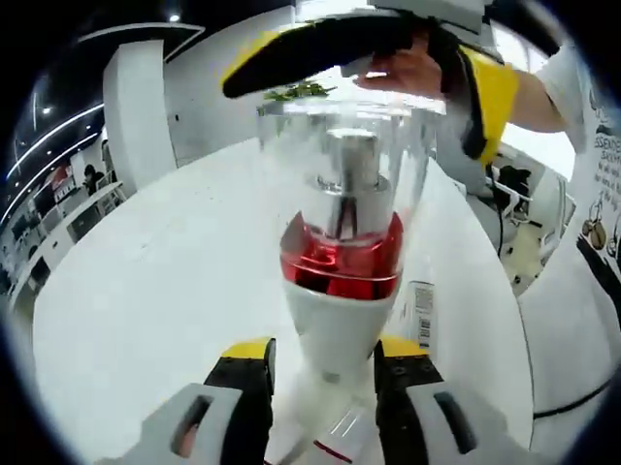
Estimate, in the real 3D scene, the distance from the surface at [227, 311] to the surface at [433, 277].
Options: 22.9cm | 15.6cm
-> 22.9cm
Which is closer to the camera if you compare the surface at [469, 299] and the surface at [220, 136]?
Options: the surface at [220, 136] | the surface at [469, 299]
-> the surface at [469, 299]
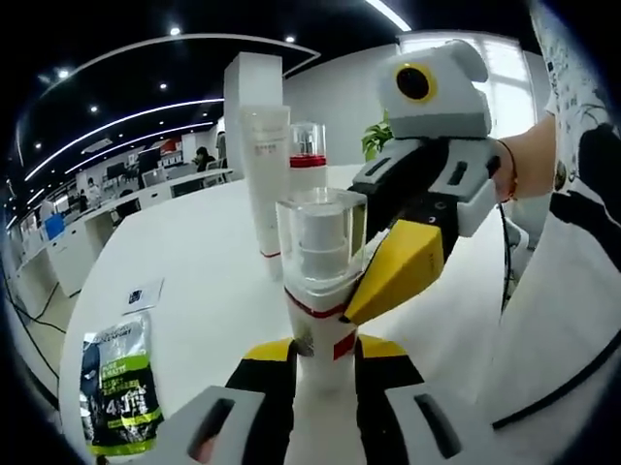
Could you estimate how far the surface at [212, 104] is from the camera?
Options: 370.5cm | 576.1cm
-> 370.5cm
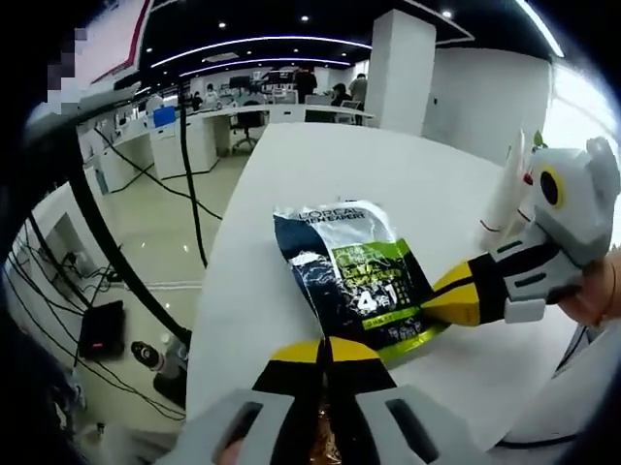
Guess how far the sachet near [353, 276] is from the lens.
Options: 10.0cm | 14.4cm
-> 14.4cm
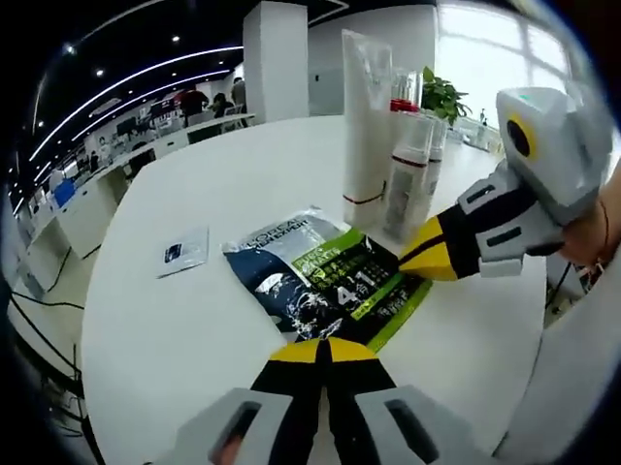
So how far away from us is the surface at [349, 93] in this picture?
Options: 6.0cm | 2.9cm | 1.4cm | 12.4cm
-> 12.4cm
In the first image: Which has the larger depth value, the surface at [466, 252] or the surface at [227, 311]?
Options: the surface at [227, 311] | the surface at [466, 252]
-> the surface at [466, 252]
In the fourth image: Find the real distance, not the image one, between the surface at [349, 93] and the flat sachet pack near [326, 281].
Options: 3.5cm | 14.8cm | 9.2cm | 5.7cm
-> 14.8cm
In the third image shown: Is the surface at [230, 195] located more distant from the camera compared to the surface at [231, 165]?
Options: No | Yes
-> No
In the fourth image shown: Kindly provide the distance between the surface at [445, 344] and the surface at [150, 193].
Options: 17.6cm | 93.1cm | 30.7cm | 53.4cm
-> 53.4cm
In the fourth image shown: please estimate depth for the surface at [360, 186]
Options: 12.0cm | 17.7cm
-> 17.7cm
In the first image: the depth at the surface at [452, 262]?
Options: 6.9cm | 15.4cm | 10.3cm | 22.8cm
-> 22.8cm
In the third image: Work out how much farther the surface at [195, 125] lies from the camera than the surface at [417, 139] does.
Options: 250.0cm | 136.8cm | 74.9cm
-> 74.9cm
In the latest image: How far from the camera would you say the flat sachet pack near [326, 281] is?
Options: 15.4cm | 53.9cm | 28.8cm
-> 15.4cm
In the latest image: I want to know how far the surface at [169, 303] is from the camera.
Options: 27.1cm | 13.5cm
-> 13.5cm
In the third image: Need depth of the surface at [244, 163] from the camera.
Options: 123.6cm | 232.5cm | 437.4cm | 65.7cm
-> 232.5cm
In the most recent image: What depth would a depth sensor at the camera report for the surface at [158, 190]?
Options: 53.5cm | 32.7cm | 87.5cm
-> 32.7cm
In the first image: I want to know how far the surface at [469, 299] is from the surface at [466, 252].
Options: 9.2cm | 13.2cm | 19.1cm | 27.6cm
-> 9.2cm
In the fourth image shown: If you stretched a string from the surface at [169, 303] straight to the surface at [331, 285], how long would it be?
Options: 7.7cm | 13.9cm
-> 13.9cm
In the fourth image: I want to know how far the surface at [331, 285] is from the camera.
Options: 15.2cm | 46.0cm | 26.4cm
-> 15.2cm
